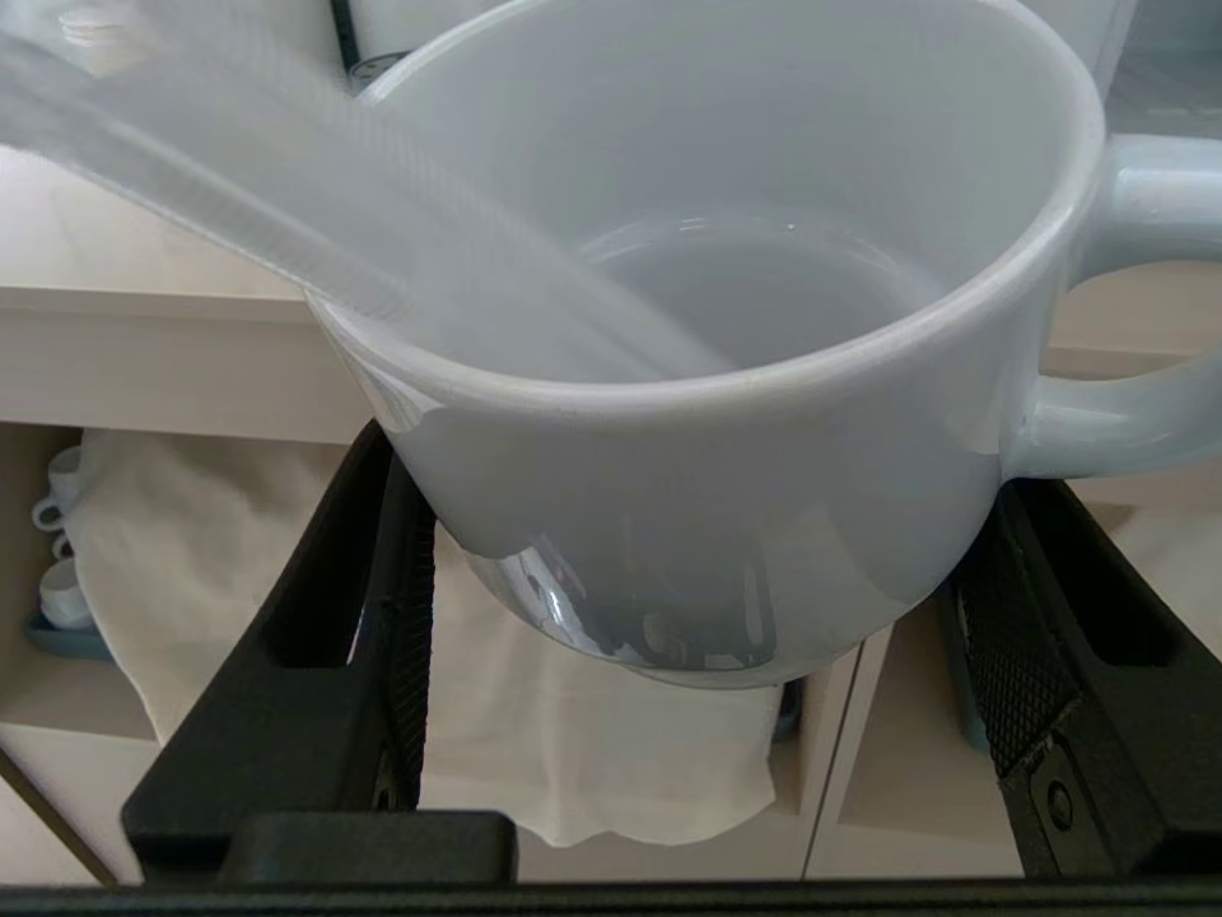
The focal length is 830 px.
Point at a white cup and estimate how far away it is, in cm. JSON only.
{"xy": [55, 504], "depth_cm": 85.9}
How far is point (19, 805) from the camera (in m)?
0.887
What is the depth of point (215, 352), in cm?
47.9
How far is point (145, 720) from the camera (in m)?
0.812
